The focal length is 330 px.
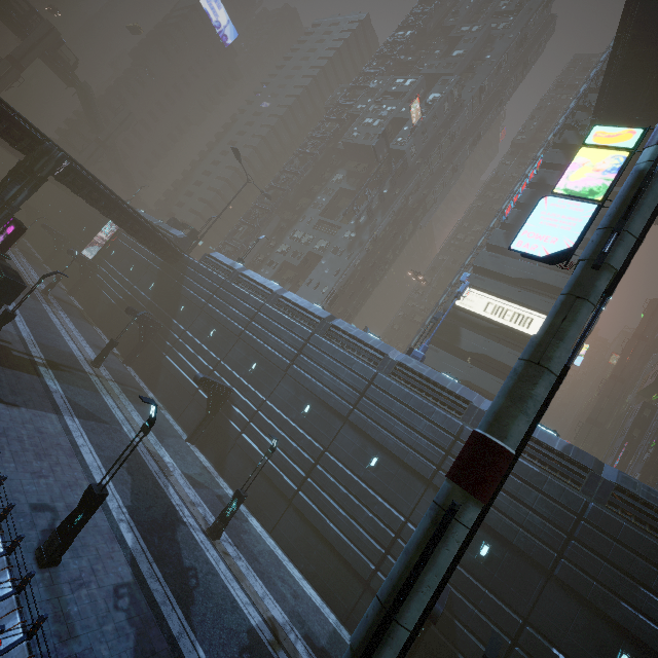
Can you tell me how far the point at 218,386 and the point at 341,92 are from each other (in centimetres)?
6225

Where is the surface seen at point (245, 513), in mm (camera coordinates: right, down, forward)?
(-5189, 11429, 20375)

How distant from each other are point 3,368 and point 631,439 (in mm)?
60979

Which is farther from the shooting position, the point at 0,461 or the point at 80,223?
the point at 80,223

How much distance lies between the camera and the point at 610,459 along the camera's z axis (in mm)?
42031

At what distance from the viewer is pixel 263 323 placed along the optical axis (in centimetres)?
2711

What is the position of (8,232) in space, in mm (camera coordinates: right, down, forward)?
(-22313, -6697, 22922)

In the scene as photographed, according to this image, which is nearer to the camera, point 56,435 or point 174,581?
point 174,581

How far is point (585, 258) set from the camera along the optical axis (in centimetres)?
721

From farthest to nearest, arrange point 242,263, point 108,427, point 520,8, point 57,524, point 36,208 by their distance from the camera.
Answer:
point 36,208 > point 520,8 > point 242,263 > point 108,427 > point 57,524

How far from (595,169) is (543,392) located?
6.61m

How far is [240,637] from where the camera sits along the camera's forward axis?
1203 cm

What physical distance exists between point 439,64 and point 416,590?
69.8 m

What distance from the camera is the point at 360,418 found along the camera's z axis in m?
20.6

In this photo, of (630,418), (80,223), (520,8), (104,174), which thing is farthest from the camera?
(104,174)

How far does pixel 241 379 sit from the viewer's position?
25.5 metres

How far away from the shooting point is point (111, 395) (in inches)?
911

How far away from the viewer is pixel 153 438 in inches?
846

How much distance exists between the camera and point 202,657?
10461 millimetres

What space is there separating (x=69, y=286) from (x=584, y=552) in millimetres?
55602

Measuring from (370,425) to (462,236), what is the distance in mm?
60472

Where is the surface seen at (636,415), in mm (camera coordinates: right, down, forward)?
(39046, 11016, 41719)

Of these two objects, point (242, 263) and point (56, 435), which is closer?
point (56, 435)
